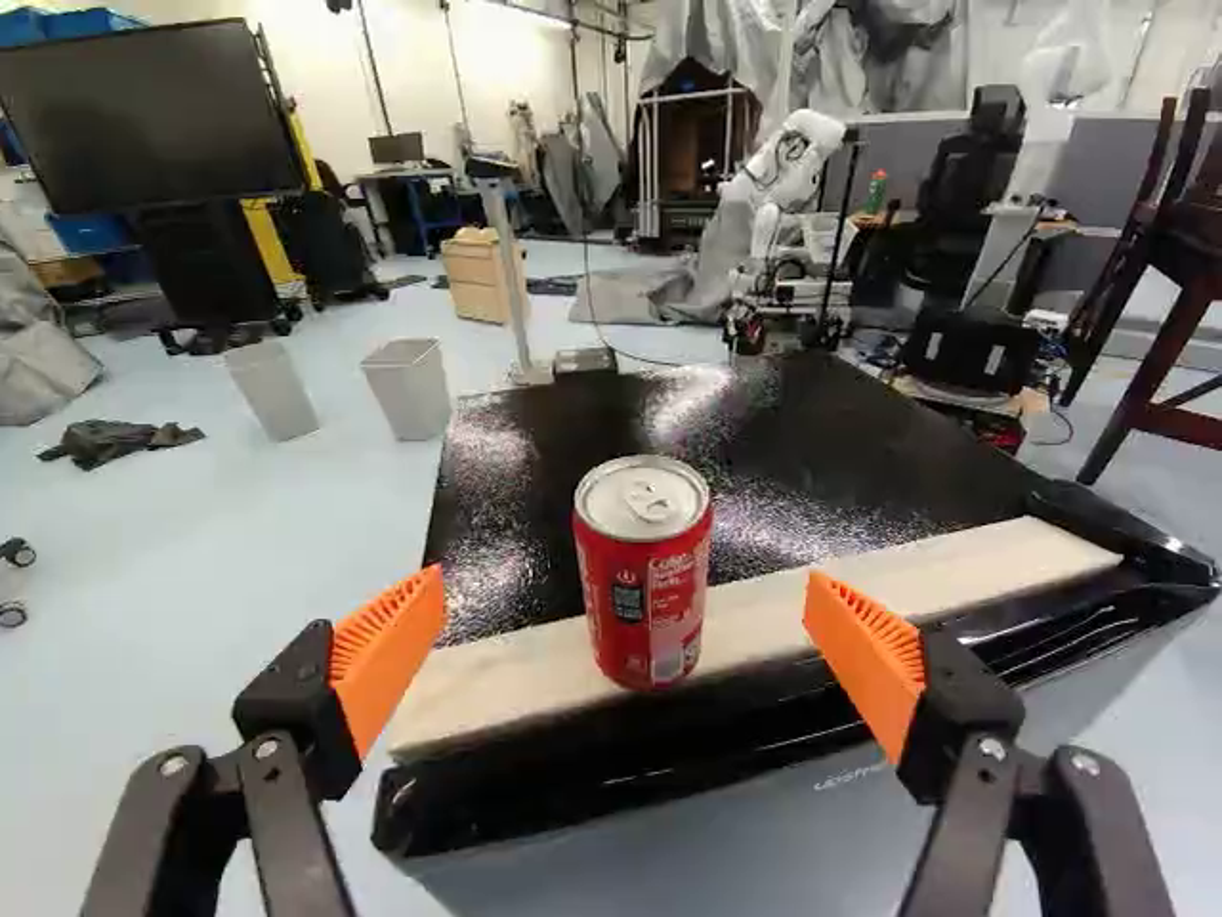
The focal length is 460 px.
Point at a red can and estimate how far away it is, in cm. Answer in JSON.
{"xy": [642, 511], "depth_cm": 17.7}
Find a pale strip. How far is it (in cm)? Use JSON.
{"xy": [537, 673], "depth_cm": 24.4}
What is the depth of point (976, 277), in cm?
153.9
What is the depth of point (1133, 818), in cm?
8.6
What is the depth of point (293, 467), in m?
1.98
